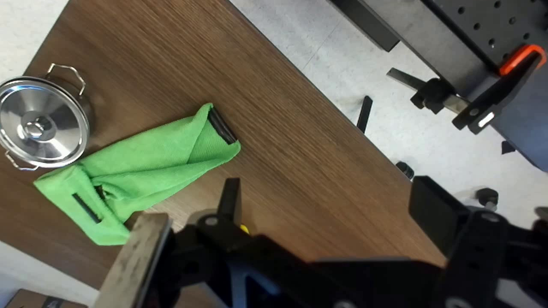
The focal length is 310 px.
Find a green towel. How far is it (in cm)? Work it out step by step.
Location: (137, 158)
Opposite edges: (68, 216), (237, 140)
Size in pixels = √((237 − 68)² + (216 − 140)²) = 185 px
Physical size ≈ 23.8 cm
Distance from the camera = focal length × physical size / size in pixels = 310 × 23.8 / 185 = 39.9 cm
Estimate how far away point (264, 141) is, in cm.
38.8
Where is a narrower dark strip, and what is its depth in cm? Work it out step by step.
Location: (86, 208)
Opposite edges: (73, 193), (99, 222)
Size in pixels = √((99 − 73)² + (222 − 193)²) = 39 px
Physical size ≈ 4.8 cm
Distance from the camera = focal length × physical size / size in pixels = 310 × 4.8 / 39 = 38.2 cm
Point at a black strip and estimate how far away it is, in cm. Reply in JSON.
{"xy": [222, 126], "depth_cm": 36.9}
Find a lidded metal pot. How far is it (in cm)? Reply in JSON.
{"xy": [40, 124], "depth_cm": 32.8}
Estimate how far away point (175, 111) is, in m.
0.367
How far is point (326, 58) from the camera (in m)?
1.058
